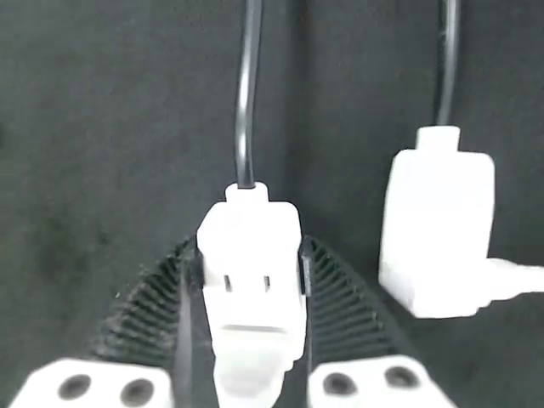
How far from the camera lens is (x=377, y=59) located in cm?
12.7

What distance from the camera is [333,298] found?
9.9 cm

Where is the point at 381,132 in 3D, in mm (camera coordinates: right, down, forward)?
(39, -22, 132)

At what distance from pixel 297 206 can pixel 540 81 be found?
0.094 meters

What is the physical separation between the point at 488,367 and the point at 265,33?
149 millimetres

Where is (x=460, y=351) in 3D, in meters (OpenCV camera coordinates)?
(0.074, 0.059, 0.148)

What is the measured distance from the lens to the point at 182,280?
0.104 meters

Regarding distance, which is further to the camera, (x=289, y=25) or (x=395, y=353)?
(x=289, y=25)

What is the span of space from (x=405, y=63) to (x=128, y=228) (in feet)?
0.350

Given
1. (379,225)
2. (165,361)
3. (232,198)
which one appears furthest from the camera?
(379,225)

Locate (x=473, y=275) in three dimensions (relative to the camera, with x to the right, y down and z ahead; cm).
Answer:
(5.9, 2.2, 11.0)

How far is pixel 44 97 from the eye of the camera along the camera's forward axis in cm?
12.2

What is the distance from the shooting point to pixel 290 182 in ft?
0.440

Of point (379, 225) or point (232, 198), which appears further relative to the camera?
point (379, 225)

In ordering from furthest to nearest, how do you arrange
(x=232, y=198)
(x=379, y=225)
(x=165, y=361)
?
(x=379, y=225), (x=232, y=198), (x=165, y=361)

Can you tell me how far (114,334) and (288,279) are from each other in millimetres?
48

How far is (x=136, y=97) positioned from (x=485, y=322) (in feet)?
0.490

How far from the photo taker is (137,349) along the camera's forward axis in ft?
0.276

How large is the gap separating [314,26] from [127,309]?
0.329 ft

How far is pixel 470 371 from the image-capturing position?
150mm

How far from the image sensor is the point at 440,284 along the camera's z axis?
110 mm

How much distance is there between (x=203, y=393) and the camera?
0.145 metres
